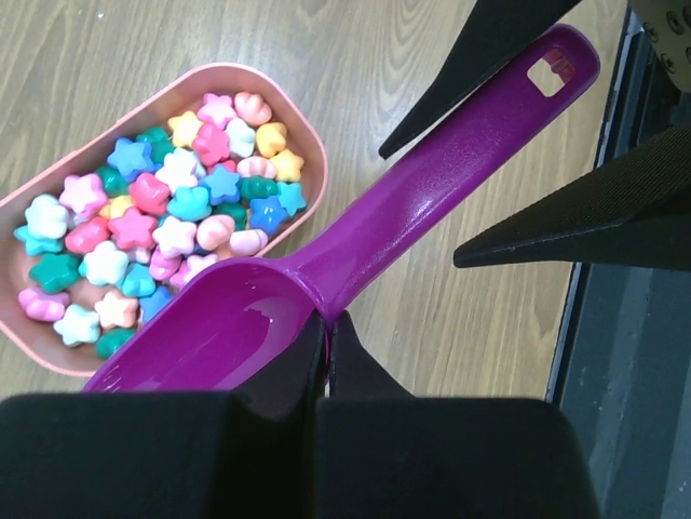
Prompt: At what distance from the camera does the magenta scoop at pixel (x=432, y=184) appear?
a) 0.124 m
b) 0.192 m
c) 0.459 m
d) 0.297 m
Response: a

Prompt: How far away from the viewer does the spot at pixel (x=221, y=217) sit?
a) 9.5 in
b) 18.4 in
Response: a

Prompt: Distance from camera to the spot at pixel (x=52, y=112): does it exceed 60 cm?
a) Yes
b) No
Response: b

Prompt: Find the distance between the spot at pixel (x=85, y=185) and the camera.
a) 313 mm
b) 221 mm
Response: b

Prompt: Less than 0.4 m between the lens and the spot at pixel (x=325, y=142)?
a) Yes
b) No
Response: a

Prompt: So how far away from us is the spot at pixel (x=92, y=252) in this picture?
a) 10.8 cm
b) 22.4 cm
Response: b

